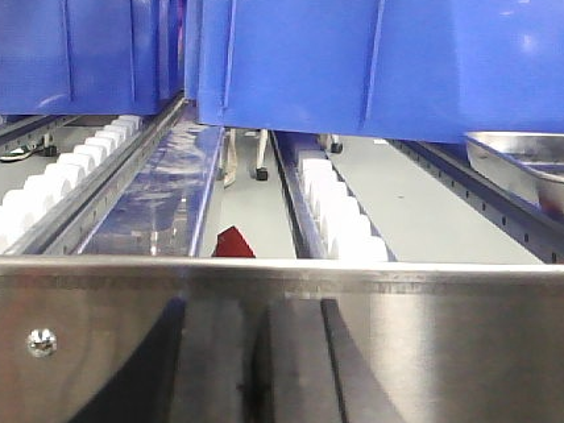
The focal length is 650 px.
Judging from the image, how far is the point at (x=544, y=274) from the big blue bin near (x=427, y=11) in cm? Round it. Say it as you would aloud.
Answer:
Twenty-nine centimetres.
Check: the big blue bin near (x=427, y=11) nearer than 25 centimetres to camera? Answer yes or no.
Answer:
No.
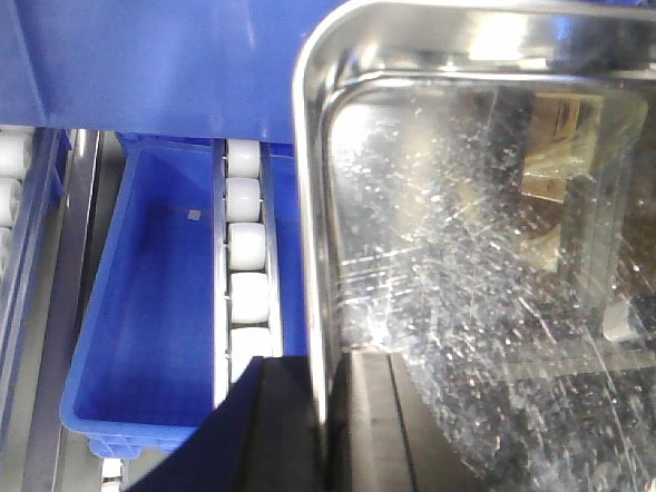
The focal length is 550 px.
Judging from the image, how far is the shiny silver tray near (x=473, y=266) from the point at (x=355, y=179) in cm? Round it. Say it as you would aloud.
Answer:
Four centimetres.
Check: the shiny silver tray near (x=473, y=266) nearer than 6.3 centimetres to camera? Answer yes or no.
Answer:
No.
